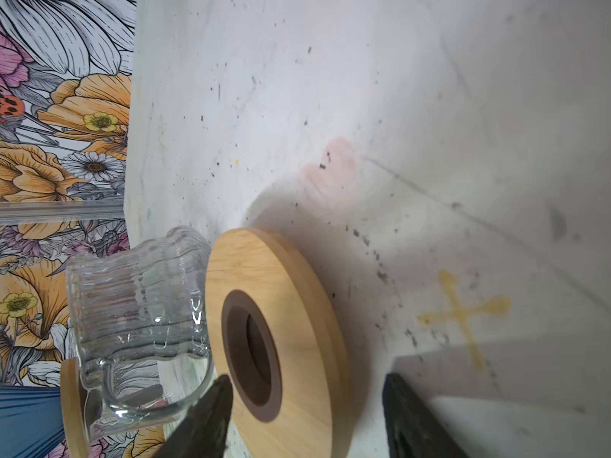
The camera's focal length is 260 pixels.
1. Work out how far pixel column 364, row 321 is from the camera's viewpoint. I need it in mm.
103 millimeters.
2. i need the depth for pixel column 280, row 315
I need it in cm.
10.2 centimeters.
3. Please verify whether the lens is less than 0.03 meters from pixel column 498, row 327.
No.
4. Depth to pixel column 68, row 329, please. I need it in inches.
26.7 inches.
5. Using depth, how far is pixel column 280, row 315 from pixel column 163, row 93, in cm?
30.4 centimeters.
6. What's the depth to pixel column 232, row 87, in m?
0.168 meters.
